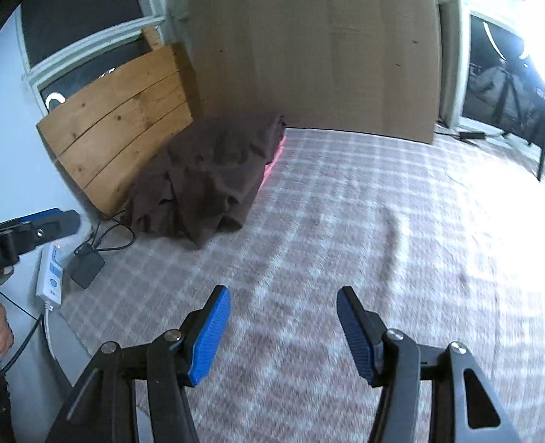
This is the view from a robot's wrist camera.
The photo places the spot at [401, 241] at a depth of 30.2 centimeters.
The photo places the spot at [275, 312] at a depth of 27.6 centimeters.
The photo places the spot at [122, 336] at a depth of 26.6 centimeters.
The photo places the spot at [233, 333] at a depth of 26.6 centimeters.
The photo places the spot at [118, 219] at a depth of 46.6 centimeters.
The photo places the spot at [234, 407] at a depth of 20.0 centimeters.
